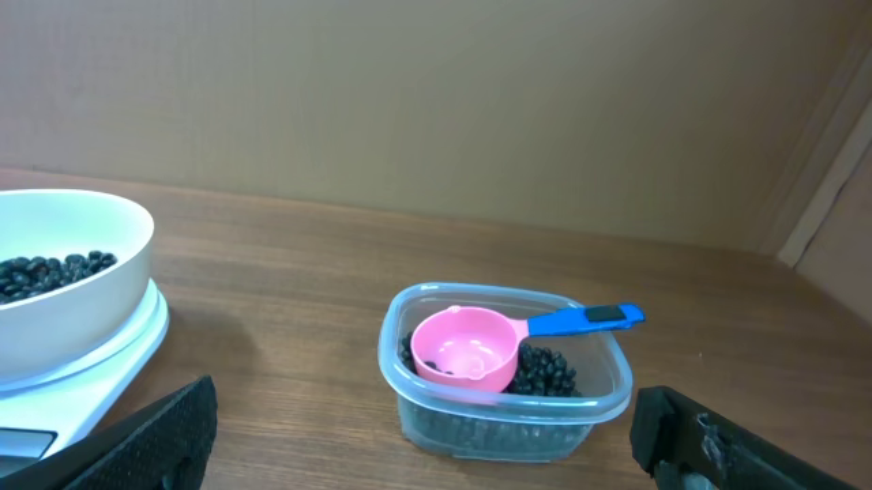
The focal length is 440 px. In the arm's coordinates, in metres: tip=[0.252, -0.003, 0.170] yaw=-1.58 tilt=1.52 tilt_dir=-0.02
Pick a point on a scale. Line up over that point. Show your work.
Scale: at (56, 402)
Where the gripper would land: below the image
Offset right in the image ~ -0.208 m
Offset up in the image ~ 0.120 m
Image right, in the arm's axes = (cos(yaw), sin(yaw)) = (cos(-1.58), sin(-1.58)) = (-0.009, -1.000)
Image up, in the arm's axes = (-sin(yaw), cos(yaw)) = (1.000, -0.009)
Move = offset right * image right + offset up * image up = -0.208 * (-0.009, -1.000) + 0.120 * (1.000, -0.009) = (0.122, 0.207) m
Target = tip + move = (0.252, -0.003) + (0.122, 0.207) = (0.374, 0.204) m
Distance to move = sqrt(0.122**2 + 0.207**2) = 0.240 m
Lined up before the move (within 0.02 m)? 0.240 >= 0.02, so no
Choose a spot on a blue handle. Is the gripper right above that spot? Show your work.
Blue handle: at (616, 317)
Where the gripper would land: below the image
Offset right in the image ~ 0.138 m
Offset up in the image ~ 0.176 m
Image right, in the arm's axes = (cos(yaw), sin(yaw)) = (cos(-1.58), sin(-1.58)) = (-0.009, -1.000)
Image up, in the arm's axes = (-sin(yaw), cos(yaw)) = (1.000, -0.009)
Move = offset right * image right + offset up * image up = 0.138 * (-0.009, -1.000) + 0.176 * (1.000, -0.009) = (0.175, -0.140) m
Target = tip + move = (0.252, -0.003) + (0.175, -0.140) = (0.427, -0.143) m
Distance to move = sqrt(0.175**2 + (-0.140)**2) = 0.224 m
Lined up (within 0.02 m)? 0.224 >= 0.02, so no
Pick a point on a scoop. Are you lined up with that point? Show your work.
Scoop: at (468, 339)
Where the gripper would land: below the image
Offset right in the image ~ 0.042 m
Offset up in the image ~ 0.185 m
Image right, in the arm's axes = (cos(yaw), sin(yaw)) = (cos(-1.58), sin(-1.58)) = (-0.009, -1.000)
Image up, in the arm's axes = (-sin(yaw), cos(yaw)) = (1.000, -0.009)
Move = offset right * image right + offset up * image up = 0.042 * (-0.009, -1.000) + 0.185 * (1.000, -0.009) = (0.185, -0.044) m
Target = tip + move = (0.252, -0.003) + (0.185, -0.044) = (0.437, -0.047) m
Distance to move = sqrt(0.185**2 + (-0.044)**2) = 0.190 m
Lined up (within 0.02 m)? 0.190 >= 0.02, so no
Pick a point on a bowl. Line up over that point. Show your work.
Bowl: at (59, 223)
Where the gripper would land: below the image
Offset right in the image ~ -0.282 m
Offset up in the image ~ 0.242 m
Image right, in the arm's axes = (cos(yaw), sin(yaw)) = (cos(-1.58), sin(-1.58)) = (-0.009, -1.000)
Image up, in the arm's axes = (-sin(yaw), cos(yaw)) = (1.000, -0.009)
Move = offset right * image right + offset up * image up = -0.282 * (-0.009, -1.000) + 0.242 * (1.000, -0.009) = (0.245, 0.280) m
Target = tip + move = (0.252, -0.003) + (0.245, 0.280) = (0.497, 0.277) m
Distance to move = sqrt(0.245**2 + 0.280**2) = 0.372 m
Lined up before the move (within 0.02 m)? 0.372 >= 0.02, so no
